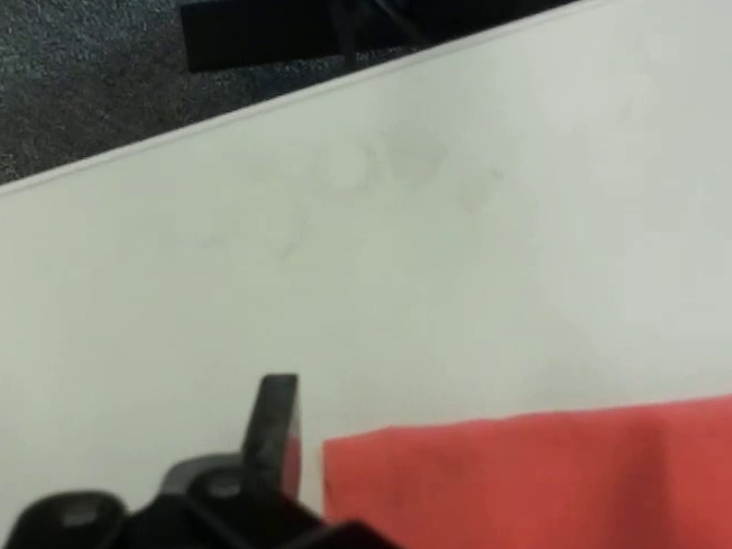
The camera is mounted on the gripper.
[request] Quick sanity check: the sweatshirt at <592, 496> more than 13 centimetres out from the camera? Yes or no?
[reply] Yes
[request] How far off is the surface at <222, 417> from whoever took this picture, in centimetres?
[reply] About 20.5 centimetres
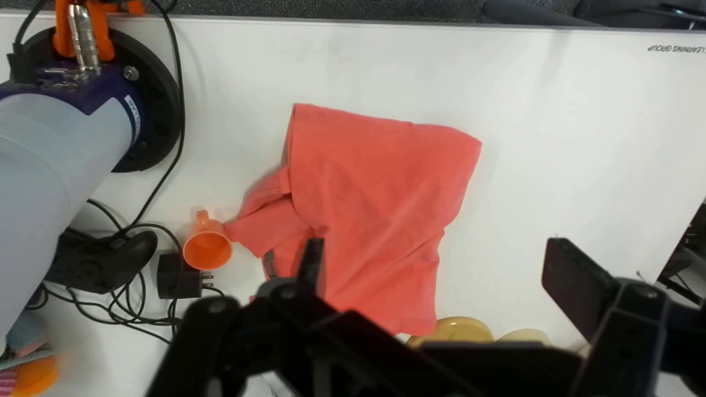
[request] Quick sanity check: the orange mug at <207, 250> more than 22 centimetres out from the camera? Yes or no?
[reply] Yes
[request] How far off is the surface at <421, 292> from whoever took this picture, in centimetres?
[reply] About 60.7 centimetres
